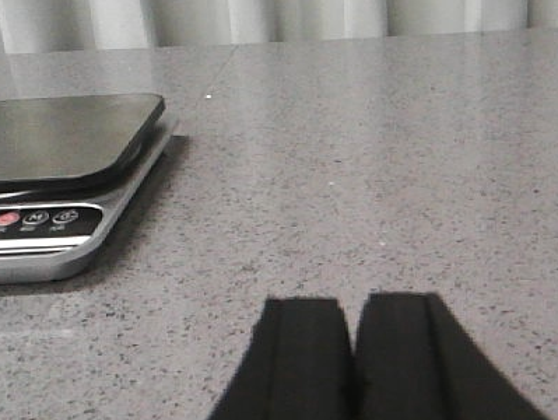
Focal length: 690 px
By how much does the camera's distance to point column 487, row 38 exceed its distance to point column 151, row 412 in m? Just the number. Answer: 0.450
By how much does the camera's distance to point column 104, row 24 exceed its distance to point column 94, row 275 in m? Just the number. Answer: 0.459
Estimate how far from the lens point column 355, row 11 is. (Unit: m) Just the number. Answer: 0.761
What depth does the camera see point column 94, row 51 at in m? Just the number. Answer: 0.780
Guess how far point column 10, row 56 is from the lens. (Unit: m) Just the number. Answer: 0.788
